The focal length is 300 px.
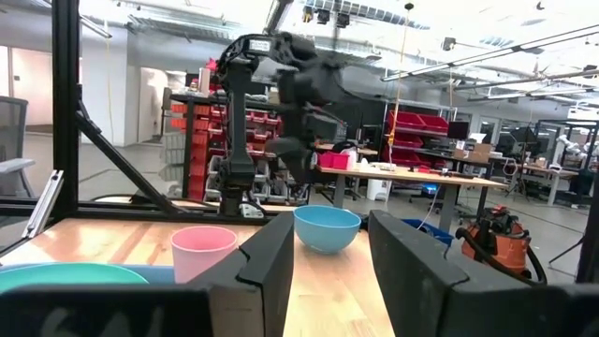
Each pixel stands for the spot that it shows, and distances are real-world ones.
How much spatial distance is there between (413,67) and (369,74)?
727 millimetres

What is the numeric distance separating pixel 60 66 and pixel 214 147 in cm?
184.5

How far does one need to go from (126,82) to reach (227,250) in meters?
5.192

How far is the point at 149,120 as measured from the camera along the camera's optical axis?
500.0 cm

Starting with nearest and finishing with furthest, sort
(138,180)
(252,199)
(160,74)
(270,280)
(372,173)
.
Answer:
1. (270,280)
2. (138,180)
3. (252,199)
4. (372,173)
5. (160,74)

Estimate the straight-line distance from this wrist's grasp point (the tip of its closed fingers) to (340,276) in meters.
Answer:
0.484

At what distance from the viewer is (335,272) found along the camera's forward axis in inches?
22.43

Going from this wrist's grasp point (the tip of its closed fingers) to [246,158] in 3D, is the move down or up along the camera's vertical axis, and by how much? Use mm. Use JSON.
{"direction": "up", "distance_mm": 46}

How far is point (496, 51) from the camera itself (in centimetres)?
434.9

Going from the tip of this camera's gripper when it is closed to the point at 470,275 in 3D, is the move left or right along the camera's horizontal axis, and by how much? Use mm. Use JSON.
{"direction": "right", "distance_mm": 24}

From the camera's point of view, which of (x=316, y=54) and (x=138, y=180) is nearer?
(x=316, y=54)

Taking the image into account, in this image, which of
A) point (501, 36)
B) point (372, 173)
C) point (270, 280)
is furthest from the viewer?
point (501, 36)

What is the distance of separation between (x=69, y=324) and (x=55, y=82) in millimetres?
751

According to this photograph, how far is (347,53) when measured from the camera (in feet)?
15.684

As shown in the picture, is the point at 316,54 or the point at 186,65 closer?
the point at 316,54

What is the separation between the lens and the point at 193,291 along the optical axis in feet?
0.113

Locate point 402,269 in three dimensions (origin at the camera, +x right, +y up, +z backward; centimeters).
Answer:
(2.6, -2.5, -7.7)

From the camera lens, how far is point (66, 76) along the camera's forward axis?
60.0 centimetres

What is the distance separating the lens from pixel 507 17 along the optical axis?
3.785 metres

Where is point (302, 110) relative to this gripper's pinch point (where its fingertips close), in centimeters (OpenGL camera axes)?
(-0.7, 12.5, -43.7)

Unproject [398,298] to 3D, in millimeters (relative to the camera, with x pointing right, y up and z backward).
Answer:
(26, -34, -81)

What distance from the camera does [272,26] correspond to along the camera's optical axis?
3685mm

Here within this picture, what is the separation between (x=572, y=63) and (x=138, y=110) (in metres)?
6.793

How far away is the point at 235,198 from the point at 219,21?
4306 mm

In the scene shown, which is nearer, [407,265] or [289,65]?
[407,265]

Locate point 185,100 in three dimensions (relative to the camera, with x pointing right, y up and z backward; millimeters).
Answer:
(-918, 553, -2400)

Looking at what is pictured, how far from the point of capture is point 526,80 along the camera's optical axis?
4739 millimetres
